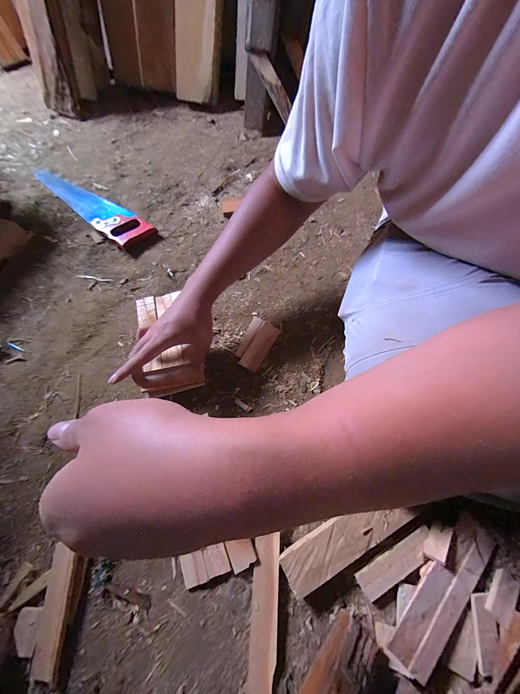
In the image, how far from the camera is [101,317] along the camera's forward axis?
1.611ft

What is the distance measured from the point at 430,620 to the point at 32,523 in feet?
1.854

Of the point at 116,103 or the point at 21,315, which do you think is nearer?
the point at 21,315

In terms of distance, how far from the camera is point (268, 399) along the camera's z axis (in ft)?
1.409

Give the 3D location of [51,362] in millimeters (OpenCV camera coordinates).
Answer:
(-397, 29, 455)

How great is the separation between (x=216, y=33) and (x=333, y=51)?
889 mm

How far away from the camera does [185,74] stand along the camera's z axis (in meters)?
0.736

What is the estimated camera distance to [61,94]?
752 millimetres

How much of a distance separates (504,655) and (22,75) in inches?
74.12

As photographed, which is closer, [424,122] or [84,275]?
[424,122]

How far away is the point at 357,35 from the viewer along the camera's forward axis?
0.163m

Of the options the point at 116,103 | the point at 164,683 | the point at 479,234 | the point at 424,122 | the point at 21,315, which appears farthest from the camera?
the point at 116,103

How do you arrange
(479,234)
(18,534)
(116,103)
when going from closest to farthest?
(479,234) < (18,534) < (116,103)

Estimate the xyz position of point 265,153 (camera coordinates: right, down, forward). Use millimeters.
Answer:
(17, -567, 700)

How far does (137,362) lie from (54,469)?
9.32 inches

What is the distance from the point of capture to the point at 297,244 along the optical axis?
57.6 centimetres

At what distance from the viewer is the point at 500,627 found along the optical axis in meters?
0.298

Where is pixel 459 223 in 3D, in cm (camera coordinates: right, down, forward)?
(19.1, -11.8, 22.9)

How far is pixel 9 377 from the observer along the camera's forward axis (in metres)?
0.447

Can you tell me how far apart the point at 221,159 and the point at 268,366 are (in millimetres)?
636

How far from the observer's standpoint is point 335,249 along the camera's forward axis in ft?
1.857

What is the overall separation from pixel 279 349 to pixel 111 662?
48.2cm

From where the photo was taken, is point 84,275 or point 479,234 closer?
point 479,234
